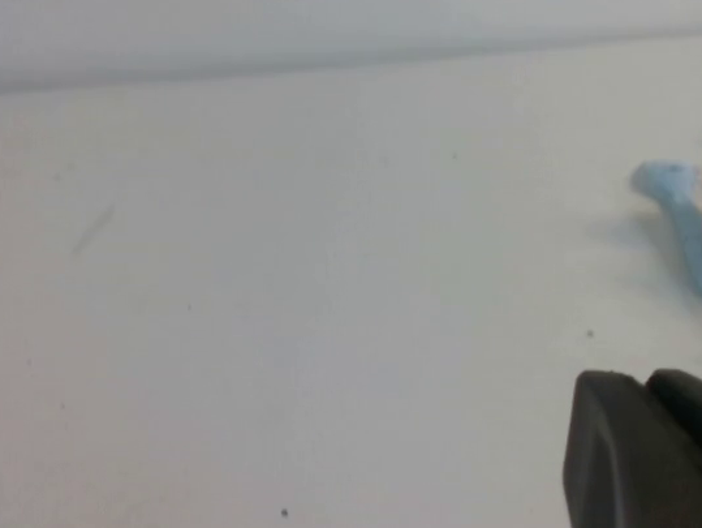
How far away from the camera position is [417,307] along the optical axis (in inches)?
16.51

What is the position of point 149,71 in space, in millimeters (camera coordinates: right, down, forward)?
(-196, -188, 771)

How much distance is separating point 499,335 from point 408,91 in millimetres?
365

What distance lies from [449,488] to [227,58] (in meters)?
0.561

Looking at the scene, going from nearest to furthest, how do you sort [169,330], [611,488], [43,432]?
[611,488], [43,432], [169,330]

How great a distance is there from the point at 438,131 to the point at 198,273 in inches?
9.48

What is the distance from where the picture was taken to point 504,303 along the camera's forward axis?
0.413 meters

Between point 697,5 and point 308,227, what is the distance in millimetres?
490

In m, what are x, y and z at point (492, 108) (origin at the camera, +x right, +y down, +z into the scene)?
(0.115, -0.126, 0.645)

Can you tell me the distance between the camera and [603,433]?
0.097 meters

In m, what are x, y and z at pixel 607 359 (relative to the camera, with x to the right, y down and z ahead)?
(0.117, 0.043, 0.365)

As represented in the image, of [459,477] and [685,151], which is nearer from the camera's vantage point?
[459,477]

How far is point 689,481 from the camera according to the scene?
83 millimetres

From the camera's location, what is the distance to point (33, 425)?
0.375 m

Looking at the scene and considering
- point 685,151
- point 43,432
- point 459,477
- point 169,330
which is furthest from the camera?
point 685,151

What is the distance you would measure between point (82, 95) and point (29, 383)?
0.475 metres

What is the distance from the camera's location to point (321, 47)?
2.510 feet

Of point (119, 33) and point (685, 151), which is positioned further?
point (119, 33)

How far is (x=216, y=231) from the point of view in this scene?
0.518 m

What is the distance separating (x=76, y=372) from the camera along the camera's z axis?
1.334 feet

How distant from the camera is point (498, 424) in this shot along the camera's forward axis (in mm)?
338

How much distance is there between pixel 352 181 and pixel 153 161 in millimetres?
179

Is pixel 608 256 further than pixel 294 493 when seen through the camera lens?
Yes
